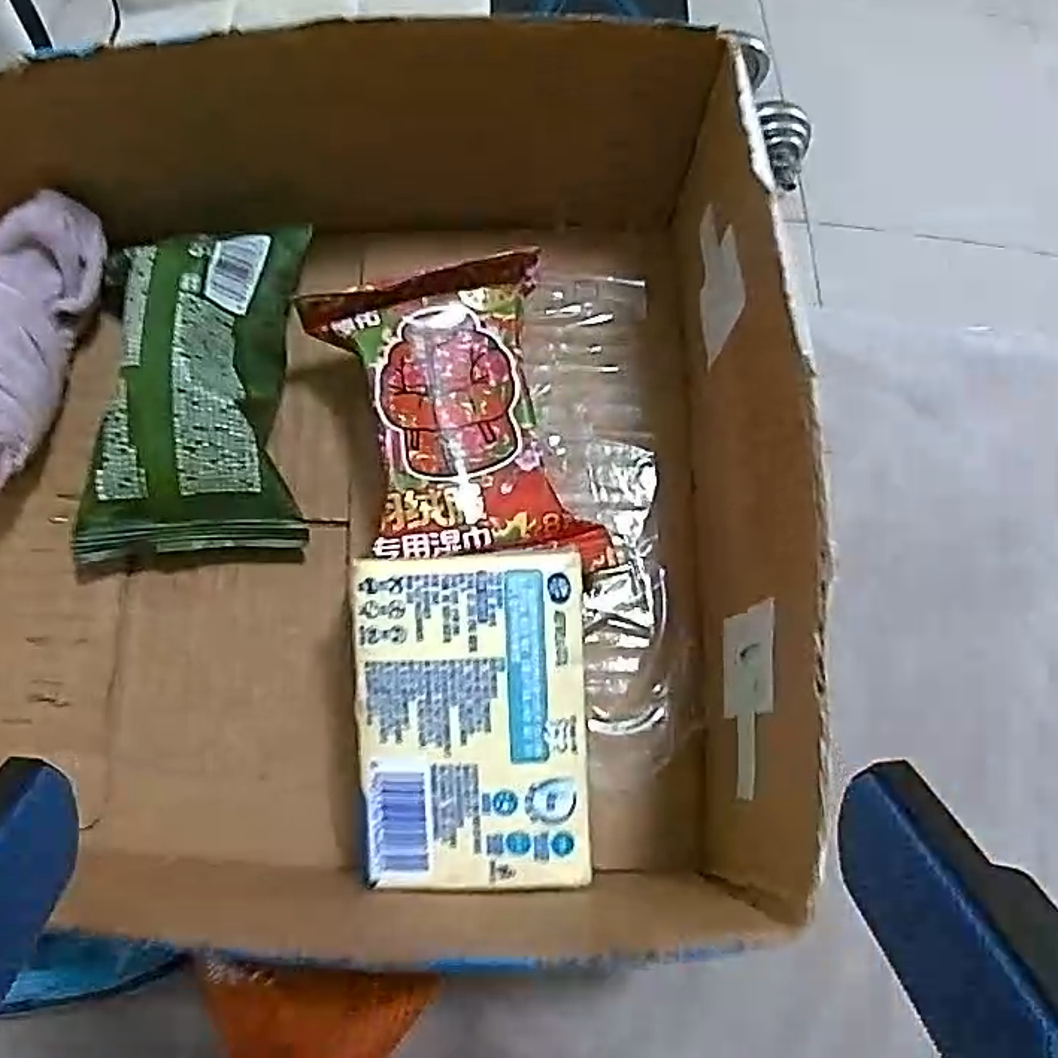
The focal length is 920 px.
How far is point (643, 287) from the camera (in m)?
0.317
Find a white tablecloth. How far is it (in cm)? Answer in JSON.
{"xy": [985, 537], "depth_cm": 29.7}
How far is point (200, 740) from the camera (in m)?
0.281
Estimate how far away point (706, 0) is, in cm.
132.5
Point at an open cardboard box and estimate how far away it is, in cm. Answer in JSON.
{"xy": [776, 388], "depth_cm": 21.6}
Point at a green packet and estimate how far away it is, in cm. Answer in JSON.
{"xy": [194, 403], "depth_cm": 27.3}
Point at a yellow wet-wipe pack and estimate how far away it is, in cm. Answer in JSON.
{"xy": [470, 717], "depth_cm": 22.5}
